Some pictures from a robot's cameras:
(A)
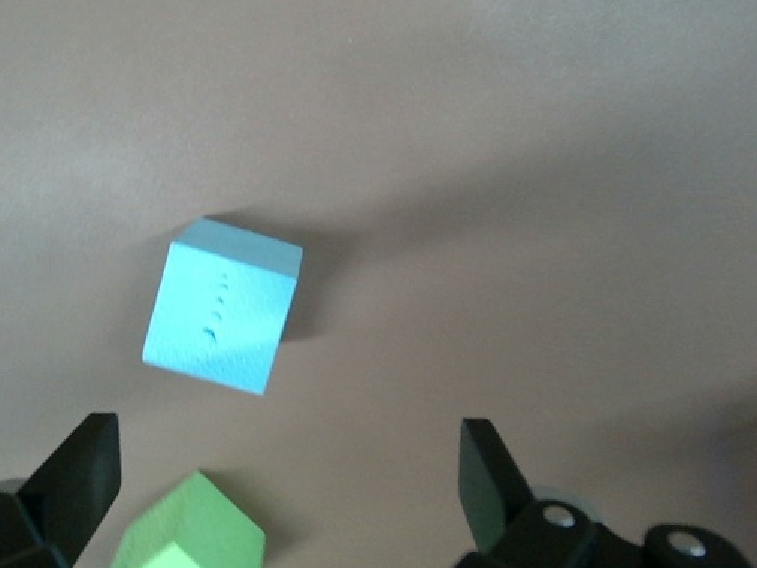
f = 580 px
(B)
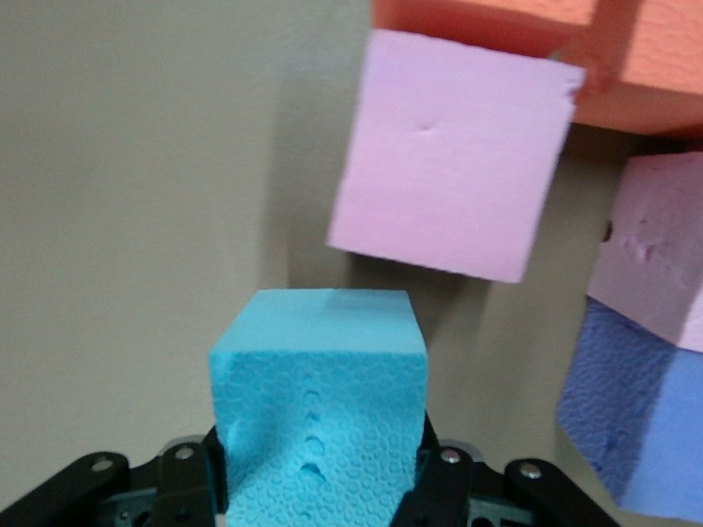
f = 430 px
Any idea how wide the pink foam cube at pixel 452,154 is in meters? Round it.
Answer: 0.06
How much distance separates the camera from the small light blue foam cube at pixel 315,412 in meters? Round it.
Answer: 0.12
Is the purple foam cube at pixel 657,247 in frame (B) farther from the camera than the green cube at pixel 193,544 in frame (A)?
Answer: No.
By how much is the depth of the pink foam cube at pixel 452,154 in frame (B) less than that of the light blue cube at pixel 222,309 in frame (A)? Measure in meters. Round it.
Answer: 0.14
